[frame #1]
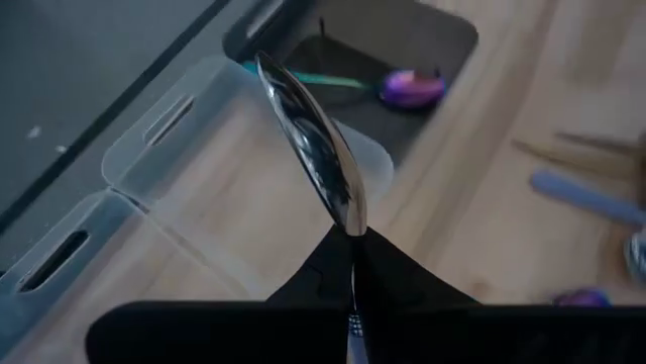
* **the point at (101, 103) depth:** 36.5 centimetres.
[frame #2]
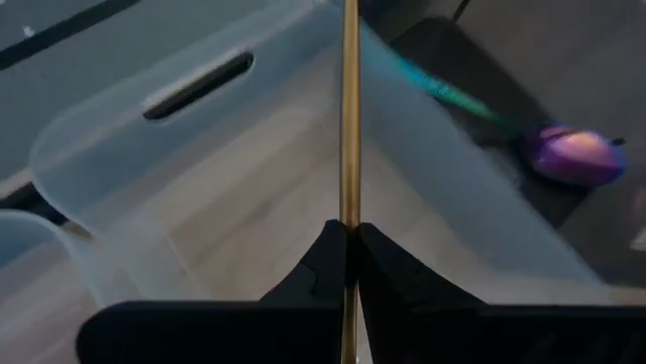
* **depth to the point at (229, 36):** 19.4 centimetres.
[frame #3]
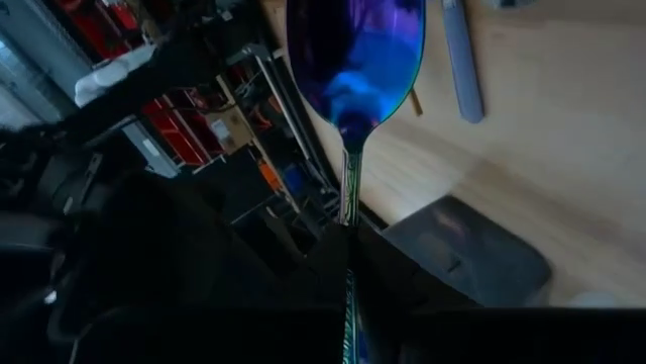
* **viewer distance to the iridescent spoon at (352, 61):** 9.7 centimetres.
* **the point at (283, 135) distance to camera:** 348.9 centimetres.
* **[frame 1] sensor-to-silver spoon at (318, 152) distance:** 9.5 centimetres.
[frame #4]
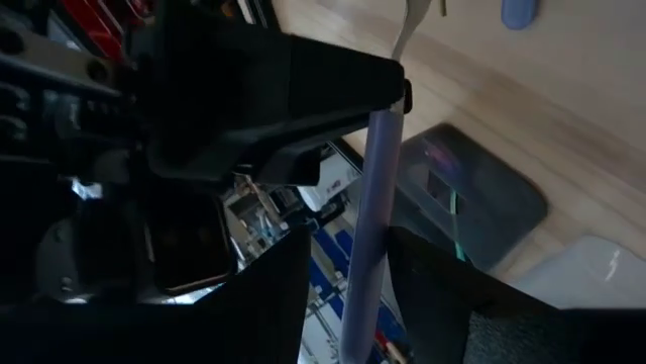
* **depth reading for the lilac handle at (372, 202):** 10.5 centimetres.
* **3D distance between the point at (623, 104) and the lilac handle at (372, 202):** 15.8 centimetres.
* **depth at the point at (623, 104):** 16.6 centimetres.
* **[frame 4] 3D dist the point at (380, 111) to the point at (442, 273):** 5.3 centimetres.
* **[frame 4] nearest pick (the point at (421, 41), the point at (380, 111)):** The point at (380, 111).
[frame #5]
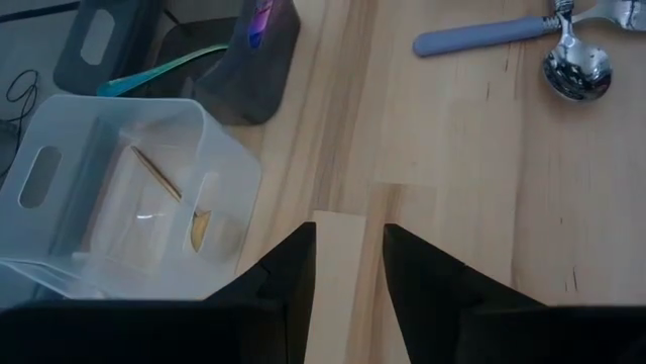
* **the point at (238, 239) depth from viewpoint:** 26.0 centimetres.
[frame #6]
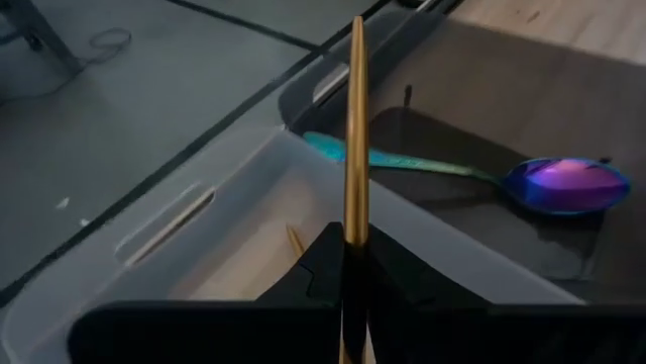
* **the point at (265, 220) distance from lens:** 22.7 centimetres.
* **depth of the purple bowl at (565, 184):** 20.1 centimetres.
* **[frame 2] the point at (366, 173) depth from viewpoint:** 20.4 centimetres.
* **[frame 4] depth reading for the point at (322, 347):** 497.1 centimetres.
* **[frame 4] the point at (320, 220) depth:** 445.0 centimetres.
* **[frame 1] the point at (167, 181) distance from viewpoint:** 31.5 centimetres.
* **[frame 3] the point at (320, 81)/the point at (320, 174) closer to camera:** The point at (320, 81).
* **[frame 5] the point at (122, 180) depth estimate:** 32.6 centimetres.
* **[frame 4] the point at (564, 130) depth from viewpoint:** 20.2 centimetres.
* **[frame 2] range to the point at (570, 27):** 27.1 centimetres.
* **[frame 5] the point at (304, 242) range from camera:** 8.8 centimetres.
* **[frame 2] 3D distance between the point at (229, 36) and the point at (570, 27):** 27.7 centimetres.
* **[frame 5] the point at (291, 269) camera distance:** 7.2 centimetres.
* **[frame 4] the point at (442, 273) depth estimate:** 7.1 centimetres.
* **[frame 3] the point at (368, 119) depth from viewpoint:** 10.1 centimetres.
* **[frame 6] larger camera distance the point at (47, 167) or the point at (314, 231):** The point at (47, 167).
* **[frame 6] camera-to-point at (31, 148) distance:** 163.8 centimetres.
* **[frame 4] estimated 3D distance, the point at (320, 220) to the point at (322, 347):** 205.2 centimetres.
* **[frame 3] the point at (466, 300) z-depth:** 6.0 centimetres.
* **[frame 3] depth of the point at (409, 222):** 33.2 centimetres.
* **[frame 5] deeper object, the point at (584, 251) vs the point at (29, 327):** The point at (584, 251).
